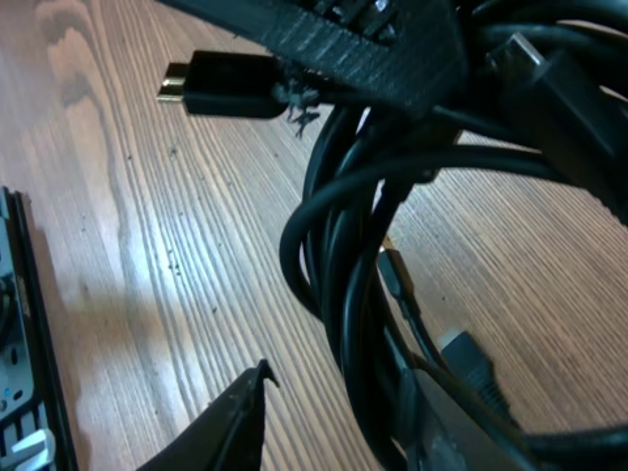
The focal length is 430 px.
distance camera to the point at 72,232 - 439 mm.
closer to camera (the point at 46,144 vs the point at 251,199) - The point at 251,199.
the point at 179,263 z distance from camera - 373 mm.
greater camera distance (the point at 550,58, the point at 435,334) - The point at 435,334.
